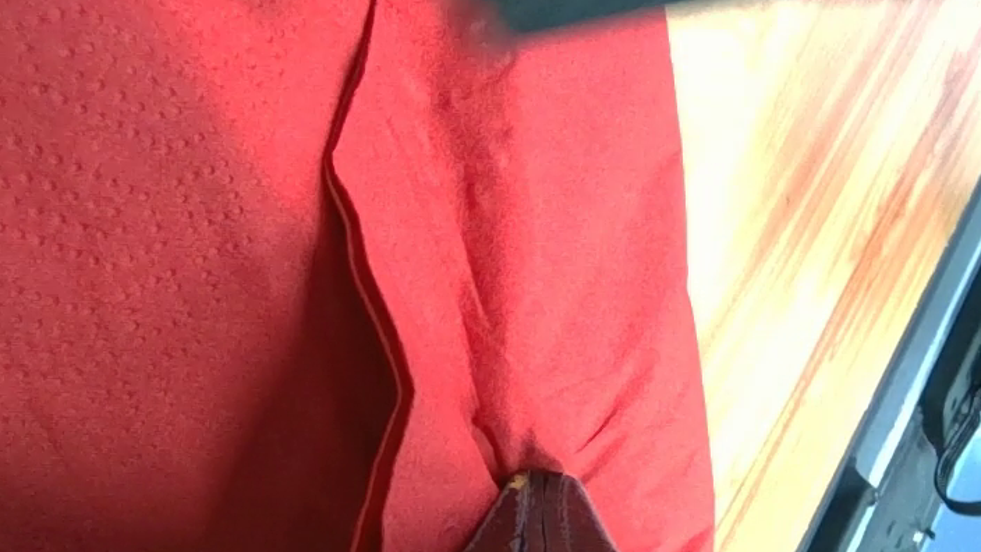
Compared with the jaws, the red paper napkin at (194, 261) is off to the left.
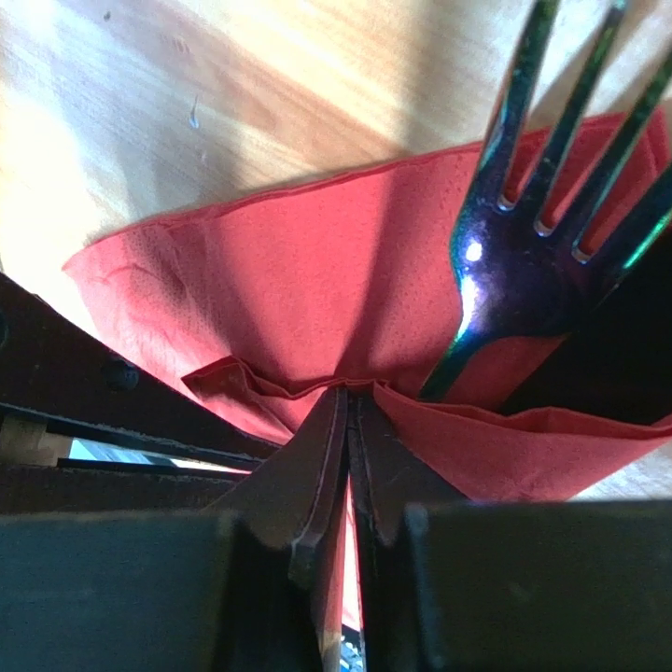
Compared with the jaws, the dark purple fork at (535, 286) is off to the right.
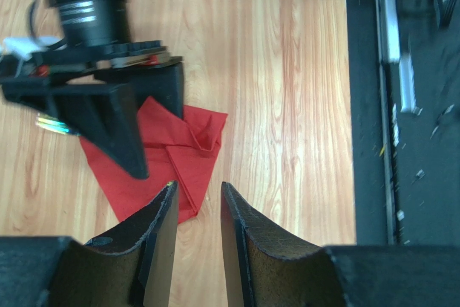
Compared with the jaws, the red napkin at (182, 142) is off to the left.
